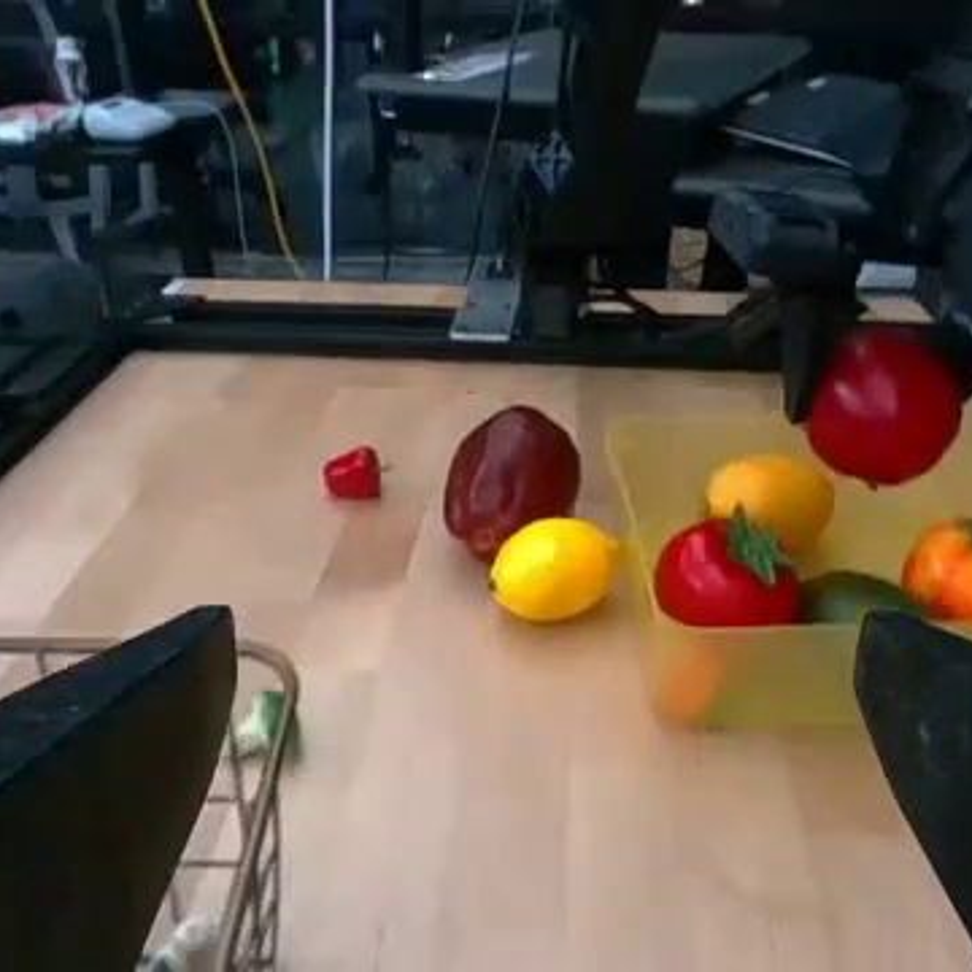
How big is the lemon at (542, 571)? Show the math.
Physical size ≈ 6.2 cm
Endpoints: (492, 571), (614, 571)
Apparent size = 614 - 492 = 122 px
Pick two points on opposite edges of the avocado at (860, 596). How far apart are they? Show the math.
Physical size ≈ 4.5 cm
Endpoints: (805, 596), (908, 596)
Apparent size = 908 - 805 = 103 px
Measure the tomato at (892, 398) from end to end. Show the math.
Physical size ≈ 6.1 cm
Endpoints: (854, 476), (920, 343)
Apparent size = √((920 - 854)² + (476 - 343)²) = 148 px
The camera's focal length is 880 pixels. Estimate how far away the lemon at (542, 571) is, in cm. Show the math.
Distance from the camera = focal length × physical size / apparent size = 880 × 6.2 / 122 = 44.7 cm
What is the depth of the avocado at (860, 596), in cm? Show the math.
Distance from the camera = focal length × physical size / apparent size = 880 × 4.5 / 103 = 38.4 cm
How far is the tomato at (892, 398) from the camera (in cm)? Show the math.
Distance from the camera = focal length × physical size / apparent size = 880 × 6.1 / 148 = 36.3 cm
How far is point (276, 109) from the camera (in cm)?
304.5
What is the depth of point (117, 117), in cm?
188.0
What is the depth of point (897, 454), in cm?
36.5
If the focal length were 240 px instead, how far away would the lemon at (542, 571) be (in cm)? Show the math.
Distance from the camera = focal length × physical size / apparent size = 240 × 6.2 / 122 = 12.2 cm
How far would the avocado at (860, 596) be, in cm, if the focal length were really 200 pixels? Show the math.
Distance from the camera = focal length × physical size / apparent size = 200 × 4.5 / 103 = 8.7 cm
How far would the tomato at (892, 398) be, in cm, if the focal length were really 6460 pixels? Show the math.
Distance from the camera = focal length × physical size / apparent size = 6460 × 6.1 / 148 = 266.3 cm
